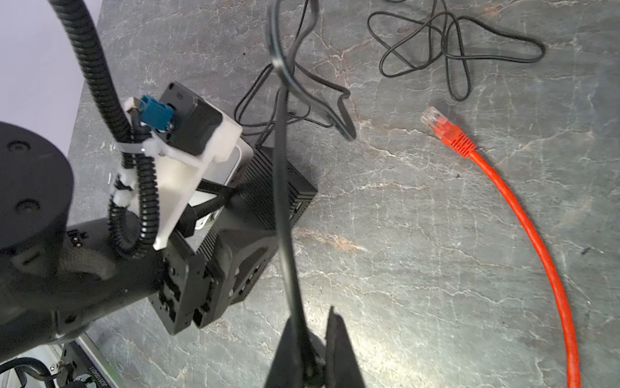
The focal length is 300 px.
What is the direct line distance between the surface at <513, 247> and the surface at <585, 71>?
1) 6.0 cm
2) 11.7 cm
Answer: 2)
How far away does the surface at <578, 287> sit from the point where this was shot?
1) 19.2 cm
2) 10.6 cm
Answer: 1)
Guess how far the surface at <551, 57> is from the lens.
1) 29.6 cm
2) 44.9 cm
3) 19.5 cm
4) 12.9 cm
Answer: 3)
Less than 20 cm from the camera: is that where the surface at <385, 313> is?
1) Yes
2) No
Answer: 2)
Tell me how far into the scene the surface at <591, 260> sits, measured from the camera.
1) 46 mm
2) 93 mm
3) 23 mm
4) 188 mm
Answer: 4)
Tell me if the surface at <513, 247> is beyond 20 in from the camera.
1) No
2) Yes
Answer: 1)
